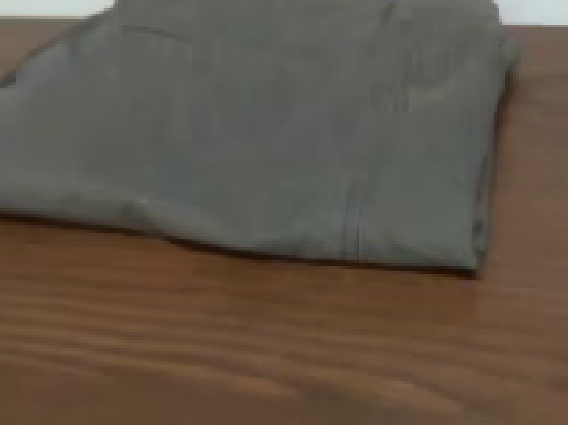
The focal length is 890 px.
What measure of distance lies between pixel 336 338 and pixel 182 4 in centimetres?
27.2

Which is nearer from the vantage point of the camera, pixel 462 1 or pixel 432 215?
pixel 432 215

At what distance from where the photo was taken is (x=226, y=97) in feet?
1.560

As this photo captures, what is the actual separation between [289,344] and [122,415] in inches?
2.71

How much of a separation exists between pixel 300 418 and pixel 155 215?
0.422 feet

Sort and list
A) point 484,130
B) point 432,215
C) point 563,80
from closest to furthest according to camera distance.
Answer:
point 432,215
point 484,130
point 563,80

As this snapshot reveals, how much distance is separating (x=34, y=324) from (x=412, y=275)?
6.37 inches

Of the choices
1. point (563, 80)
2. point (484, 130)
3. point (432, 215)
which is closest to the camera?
point (432, 215)

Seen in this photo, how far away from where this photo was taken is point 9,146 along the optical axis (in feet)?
1.451

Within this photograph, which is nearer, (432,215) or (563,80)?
(432,215)

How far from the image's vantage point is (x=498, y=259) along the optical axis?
15.32 inches

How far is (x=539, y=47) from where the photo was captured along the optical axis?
1.829 feet

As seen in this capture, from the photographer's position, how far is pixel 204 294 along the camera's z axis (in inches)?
15.45

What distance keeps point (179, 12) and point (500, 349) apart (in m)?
0.302

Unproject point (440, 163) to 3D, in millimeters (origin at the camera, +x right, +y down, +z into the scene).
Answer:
(72, -23, 400)

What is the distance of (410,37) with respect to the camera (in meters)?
0.513

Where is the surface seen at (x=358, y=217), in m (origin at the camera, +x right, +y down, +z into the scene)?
(0.033, 0.002, 0.387)

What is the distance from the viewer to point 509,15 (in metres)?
0.585

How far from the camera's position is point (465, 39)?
498 millimetres

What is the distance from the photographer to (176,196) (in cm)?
41.3

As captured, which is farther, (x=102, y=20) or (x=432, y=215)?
(x=102, y=20)

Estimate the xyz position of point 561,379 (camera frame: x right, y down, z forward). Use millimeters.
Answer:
(103, 62, 325)

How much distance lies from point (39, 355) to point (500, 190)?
0.223 metres
